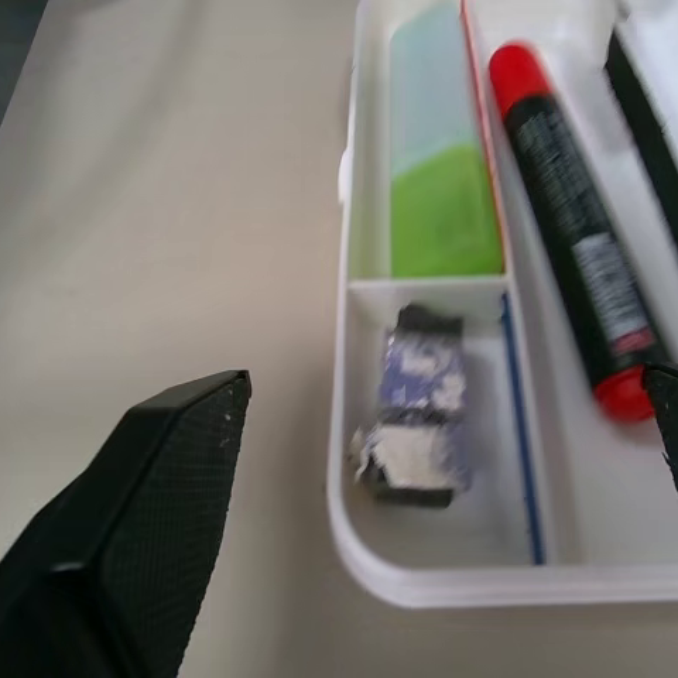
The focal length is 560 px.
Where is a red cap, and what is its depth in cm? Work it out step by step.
Pixel: (519, 78)
Endpoints: (493, 86), (539, 64)
Apparent size = √((539 - 493)² + (86 - 64)²) = 51 px
Physical size ≈ 1.6 cm
Depth = focal length × physical size / apparent size = 560 × 1.6 / 51 = 17.6 cm
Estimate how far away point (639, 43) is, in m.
0.17
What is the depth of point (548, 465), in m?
0.12
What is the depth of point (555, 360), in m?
0.14
